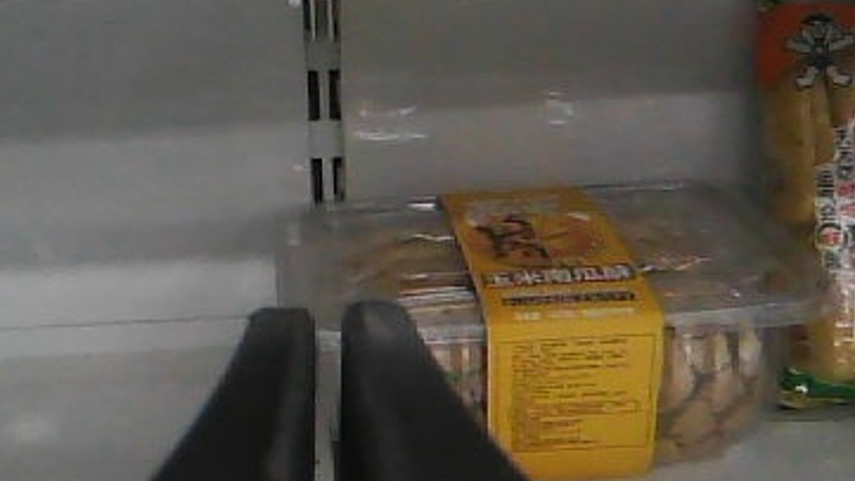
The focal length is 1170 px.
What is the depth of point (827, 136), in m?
0.572
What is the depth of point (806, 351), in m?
0.568
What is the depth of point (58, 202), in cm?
64.5
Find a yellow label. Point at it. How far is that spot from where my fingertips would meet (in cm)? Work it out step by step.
Where the fingertips would meet: at (326, 389), depth ≈ 12.0 cm
Yellow label: at (571, 313), depth ≈ 48.8 cm
Forward = object depth − fingertip depth = 48.8 − 12.0 = 36.8 cm
Right of the fingertips ≈ 10.2 cm
Down from the fingertips ≈ 6.1 cm
Straight-line distance = √(forward² + right² + down²) = √(36.8² + 10.2² + 6.1²) = 38.7 cm
